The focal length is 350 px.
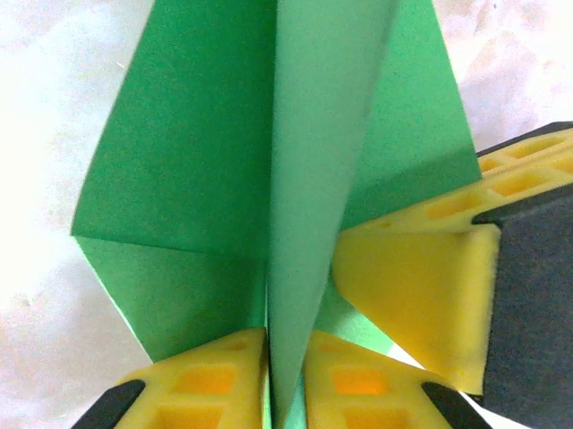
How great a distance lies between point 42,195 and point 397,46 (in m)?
0.080

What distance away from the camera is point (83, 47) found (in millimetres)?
72

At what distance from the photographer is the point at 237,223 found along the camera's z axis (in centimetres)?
8.4

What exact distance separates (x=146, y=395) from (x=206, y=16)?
7.4 cm

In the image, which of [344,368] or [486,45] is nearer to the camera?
[344,368]

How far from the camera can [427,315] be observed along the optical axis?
66mm

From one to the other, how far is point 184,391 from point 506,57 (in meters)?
0.154

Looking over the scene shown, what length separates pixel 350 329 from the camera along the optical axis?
9.8 centimetres

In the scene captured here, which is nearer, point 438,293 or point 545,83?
point 438,293

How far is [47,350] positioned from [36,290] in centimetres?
1.6

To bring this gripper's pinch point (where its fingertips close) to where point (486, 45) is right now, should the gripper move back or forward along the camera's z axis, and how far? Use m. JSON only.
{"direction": "forward", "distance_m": 0.031}

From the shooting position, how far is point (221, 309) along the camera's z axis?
8.6cm

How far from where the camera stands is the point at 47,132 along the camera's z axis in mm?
72

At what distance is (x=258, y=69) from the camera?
78 mm

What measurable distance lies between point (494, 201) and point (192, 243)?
6.2cm

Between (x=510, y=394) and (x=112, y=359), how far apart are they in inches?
3.50

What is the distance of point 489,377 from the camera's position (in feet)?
0.201

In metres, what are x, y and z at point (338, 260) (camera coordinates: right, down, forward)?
(0.014, 0.010, 0.086)

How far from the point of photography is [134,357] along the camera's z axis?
0.304 feet

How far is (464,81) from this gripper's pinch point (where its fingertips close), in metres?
0.109

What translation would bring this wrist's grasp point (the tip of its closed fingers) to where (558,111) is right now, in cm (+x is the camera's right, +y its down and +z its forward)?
(12.3, -8.2, 6.2)

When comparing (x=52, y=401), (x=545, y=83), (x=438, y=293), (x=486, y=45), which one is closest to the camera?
(x=438, y=293)

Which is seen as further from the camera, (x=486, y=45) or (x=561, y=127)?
(x=486, y=45)

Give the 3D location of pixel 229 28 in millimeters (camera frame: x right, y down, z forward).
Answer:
(-11, -40, 74)

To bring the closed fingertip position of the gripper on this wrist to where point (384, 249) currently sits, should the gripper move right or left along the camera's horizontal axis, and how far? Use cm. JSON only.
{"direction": "right", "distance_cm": 2.0}

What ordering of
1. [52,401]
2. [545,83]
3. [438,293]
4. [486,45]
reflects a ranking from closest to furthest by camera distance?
[438,293]
[52,401]
[486,45]
[545,83]

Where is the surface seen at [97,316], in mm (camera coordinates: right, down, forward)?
(-45, 24, 86)
